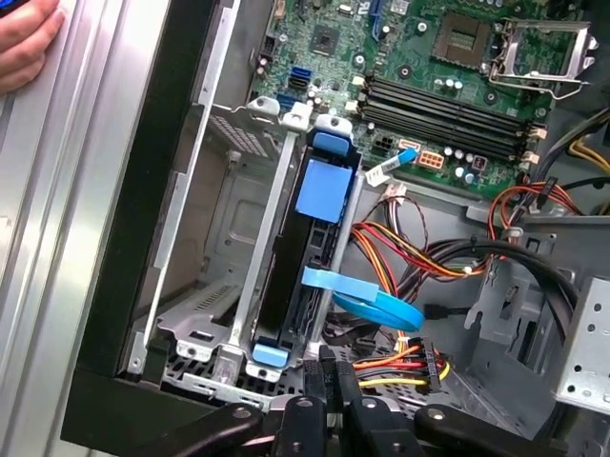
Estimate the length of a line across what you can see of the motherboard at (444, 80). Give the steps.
Actual size ~ 24.2 cm
Opposite edges: (265, 37), (551, 106)
Size in pixels = sqrt((551 - 265)**2 + (106 - 37)**2) = 294 px
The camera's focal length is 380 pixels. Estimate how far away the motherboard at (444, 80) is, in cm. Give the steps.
Distance = focal length * actual size / size in pixels = 380 * 24.2 / 294 = 31.3 cm
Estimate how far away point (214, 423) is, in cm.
10.0
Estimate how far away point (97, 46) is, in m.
0.33
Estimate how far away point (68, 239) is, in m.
0.34
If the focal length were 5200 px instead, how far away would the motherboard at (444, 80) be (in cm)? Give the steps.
Distance = focal length * actual size / size in pixels = 5200 * 24.2 / 294 = 428.0 cm
